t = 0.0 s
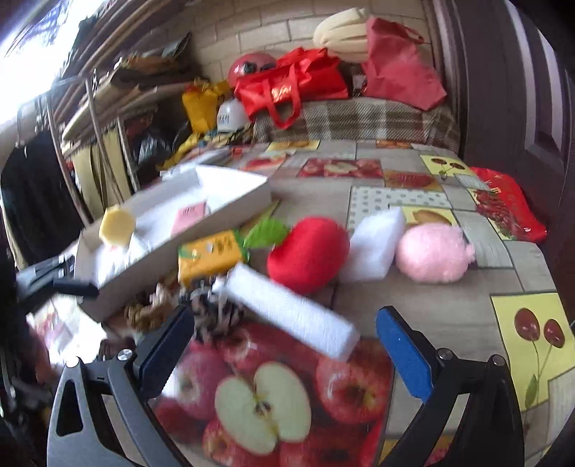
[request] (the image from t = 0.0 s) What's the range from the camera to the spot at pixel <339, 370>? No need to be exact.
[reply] 129 mm
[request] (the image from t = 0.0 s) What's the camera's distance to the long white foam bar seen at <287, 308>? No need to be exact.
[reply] 129 mm
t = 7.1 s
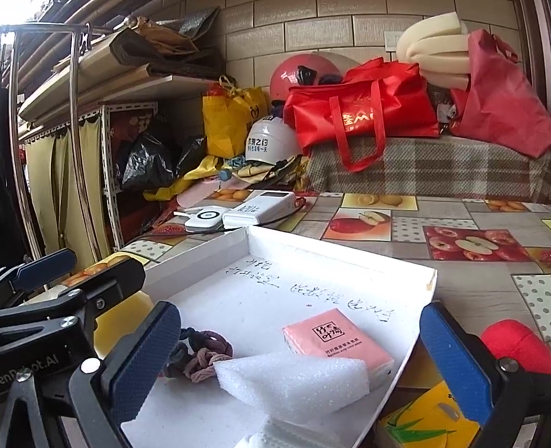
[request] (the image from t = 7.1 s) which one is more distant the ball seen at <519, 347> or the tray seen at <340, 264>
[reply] The tray
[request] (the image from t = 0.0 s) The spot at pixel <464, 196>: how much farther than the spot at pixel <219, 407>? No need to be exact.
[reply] 151 mm
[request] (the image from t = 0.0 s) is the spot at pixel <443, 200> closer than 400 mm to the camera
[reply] Yes
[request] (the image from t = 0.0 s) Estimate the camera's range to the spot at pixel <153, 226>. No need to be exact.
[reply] 335 mm
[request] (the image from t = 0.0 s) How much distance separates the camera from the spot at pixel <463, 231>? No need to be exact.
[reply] 209 mm
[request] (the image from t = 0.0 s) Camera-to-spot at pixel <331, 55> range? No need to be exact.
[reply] 579 mm
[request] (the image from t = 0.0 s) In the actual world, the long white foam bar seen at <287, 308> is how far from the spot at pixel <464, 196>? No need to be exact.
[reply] 343 mm
